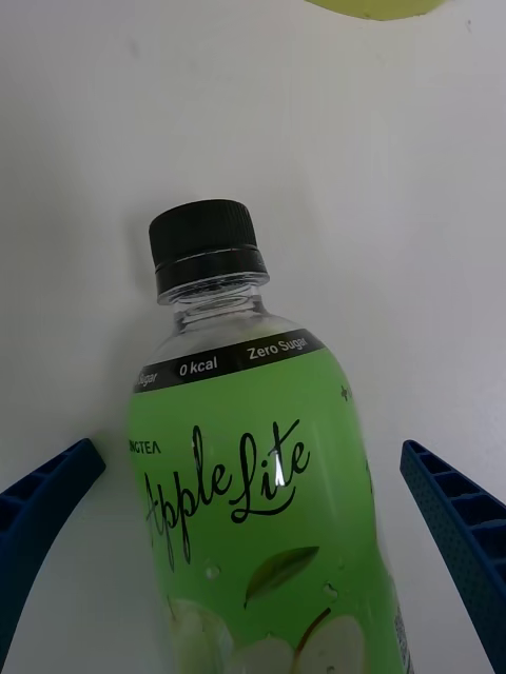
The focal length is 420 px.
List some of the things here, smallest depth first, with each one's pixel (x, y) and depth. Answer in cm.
1. green plastic bottle: [248, 455]; 8.8 cm
2. yellow-green round object: [376, 10]; 17.5 cm

